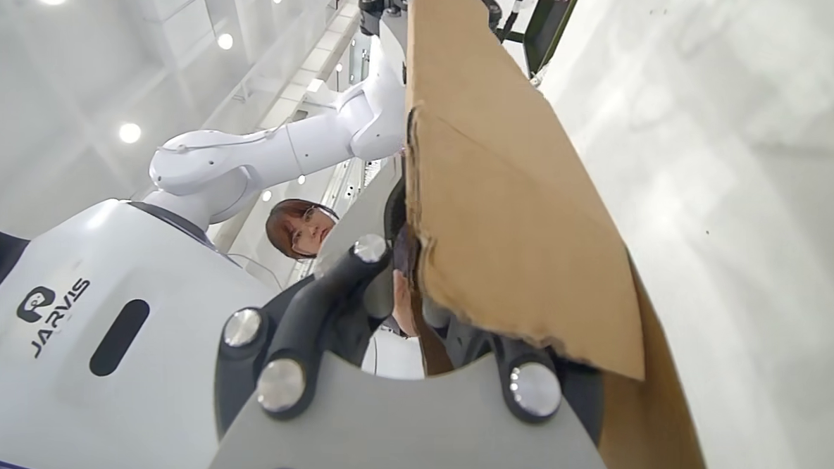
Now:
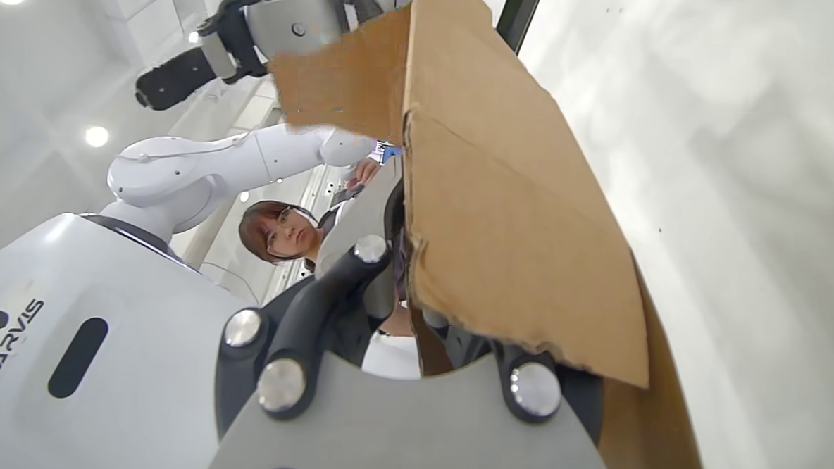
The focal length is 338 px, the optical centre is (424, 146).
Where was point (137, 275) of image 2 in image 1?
[177, 261]
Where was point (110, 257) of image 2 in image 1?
[152, 242]
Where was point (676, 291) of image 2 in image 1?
[718, 292]
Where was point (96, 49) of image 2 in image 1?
[133, 49]
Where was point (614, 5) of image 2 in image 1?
[654, 7]
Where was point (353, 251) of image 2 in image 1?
on the gripper
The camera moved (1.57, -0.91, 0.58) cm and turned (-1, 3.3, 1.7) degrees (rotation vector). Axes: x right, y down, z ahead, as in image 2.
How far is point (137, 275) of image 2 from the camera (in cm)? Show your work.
Same point in image 1: (177, 261)
Lens distortion: too large to triangulate
Estimated depth ≈ 33.9 cm
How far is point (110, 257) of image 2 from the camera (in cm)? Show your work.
Same point in image 1: (152, 242)
Lens distortion: too large to triangulate
Estimated depth ≈ 33.4 cm
